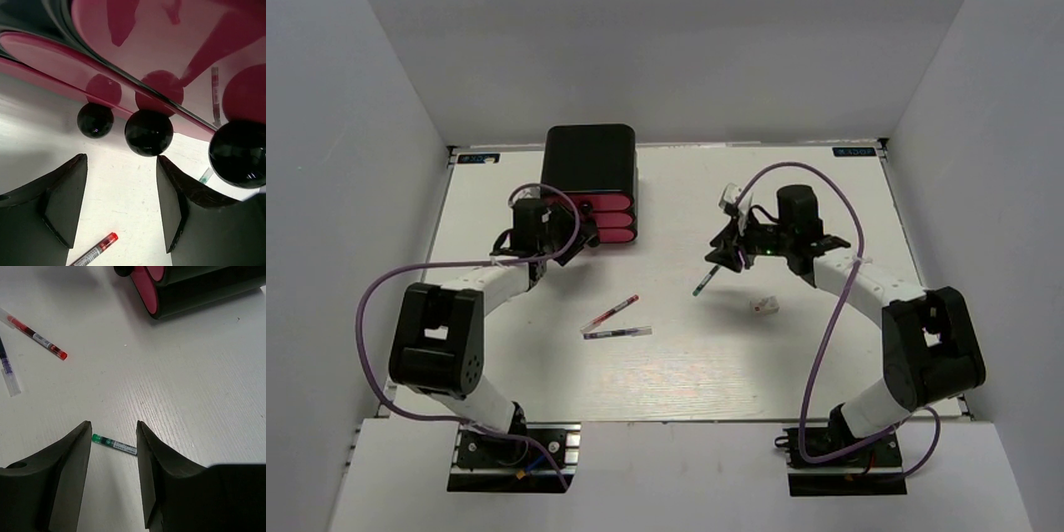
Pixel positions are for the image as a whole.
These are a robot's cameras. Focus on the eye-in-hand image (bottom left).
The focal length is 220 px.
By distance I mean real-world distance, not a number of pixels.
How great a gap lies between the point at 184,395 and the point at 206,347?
8.4cm

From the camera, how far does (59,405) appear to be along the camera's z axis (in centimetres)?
28.7

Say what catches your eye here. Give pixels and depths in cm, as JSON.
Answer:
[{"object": "green pen", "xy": [114, 445], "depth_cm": 26.7}]

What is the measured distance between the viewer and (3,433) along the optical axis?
10.71 inches

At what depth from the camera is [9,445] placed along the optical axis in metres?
0.268

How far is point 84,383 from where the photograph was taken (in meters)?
0.298

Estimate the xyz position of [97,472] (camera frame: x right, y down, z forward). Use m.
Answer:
(-0.043, 0.090, 0.262)

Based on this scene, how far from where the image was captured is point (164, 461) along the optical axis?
8.2cm

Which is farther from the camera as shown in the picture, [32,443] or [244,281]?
[244,281]

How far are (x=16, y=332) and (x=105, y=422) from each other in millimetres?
197

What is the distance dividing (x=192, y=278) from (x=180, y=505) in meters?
0.296

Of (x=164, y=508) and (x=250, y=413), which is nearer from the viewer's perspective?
(x=164, y=508)

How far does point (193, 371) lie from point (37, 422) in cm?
22.3

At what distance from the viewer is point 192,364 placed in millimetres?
314

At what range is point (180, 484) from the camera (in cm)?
4.5

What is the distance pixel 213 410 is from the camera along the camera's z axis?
0.293 meters

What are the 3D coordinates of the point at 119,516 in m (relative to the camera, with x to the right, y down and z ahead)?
(-0.016, 0.136, 0.248)

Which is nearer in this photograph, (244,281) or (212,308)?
(244,281)
